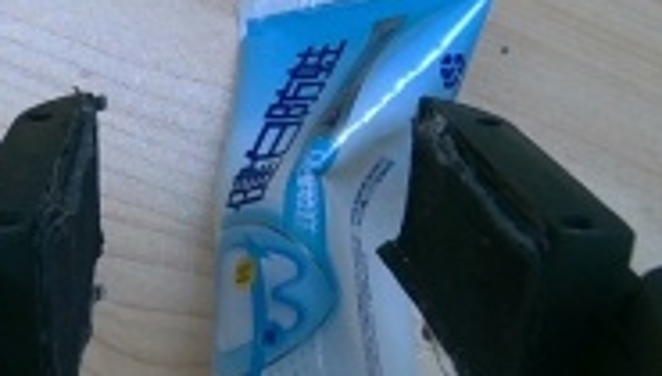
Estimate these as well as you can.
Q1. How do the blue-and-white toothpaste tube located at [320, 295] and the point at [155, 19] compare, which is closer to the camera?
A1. It's the blue-and-white toothpaste tube located at [320, 295].

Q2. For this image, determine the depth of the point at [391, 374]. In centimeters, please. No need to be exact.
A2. Approximately 13 centimeters.

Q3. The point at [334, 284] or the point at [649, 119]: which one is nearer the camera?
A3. The point at [334, 284], I think.

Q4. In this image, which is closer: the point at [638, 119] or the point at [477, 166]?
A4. The point at [477, 166].

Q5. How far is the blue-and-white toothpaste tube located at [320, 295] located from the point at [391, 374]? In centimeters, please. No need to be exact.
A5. Around 2 centimeters, point to point.

